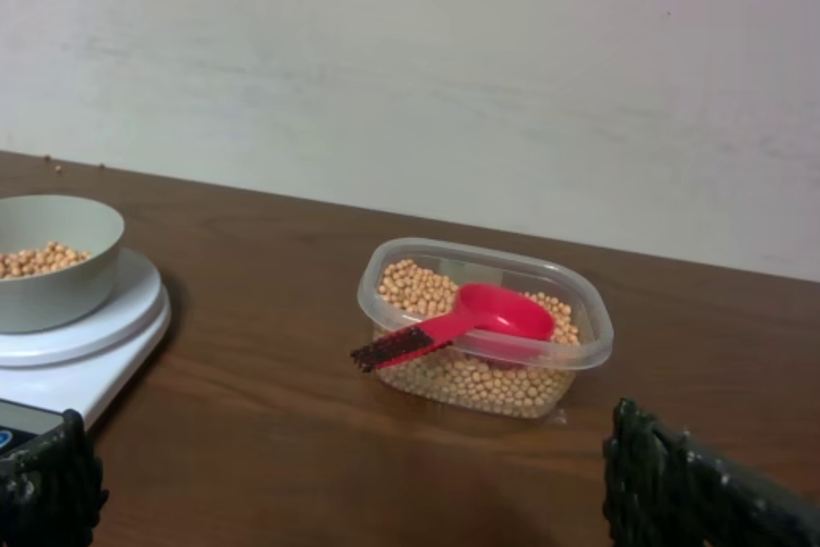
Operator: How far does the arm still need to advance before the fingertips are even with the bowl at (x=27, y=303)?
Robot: 18.8 centimeters
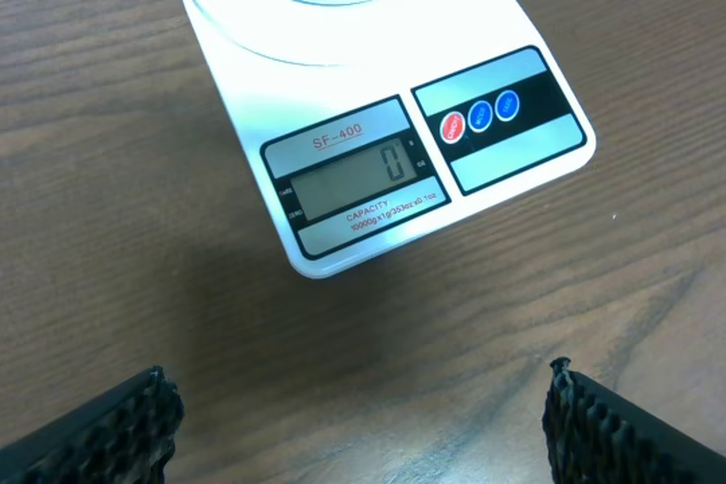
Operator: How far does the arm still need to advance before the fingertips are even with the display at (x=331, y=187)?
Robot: 10.8 centimeters
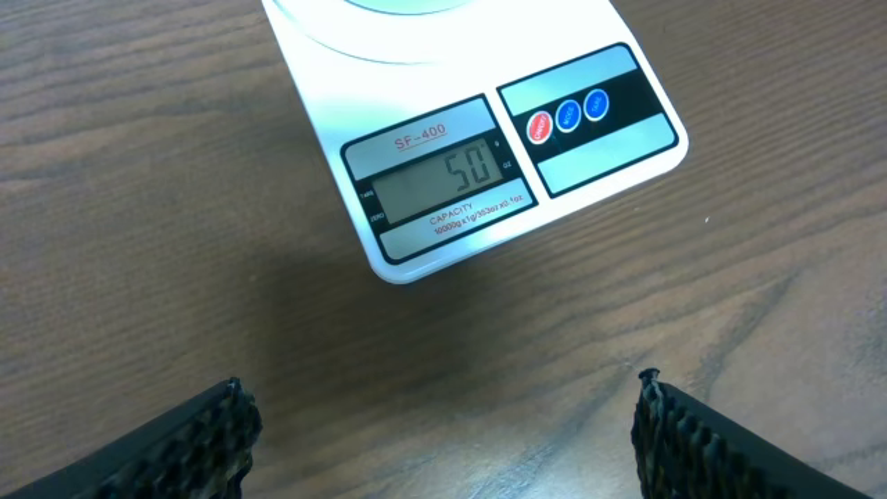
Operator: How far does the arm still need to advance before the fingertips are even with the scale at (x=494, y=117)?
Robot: 13.1 centimeters
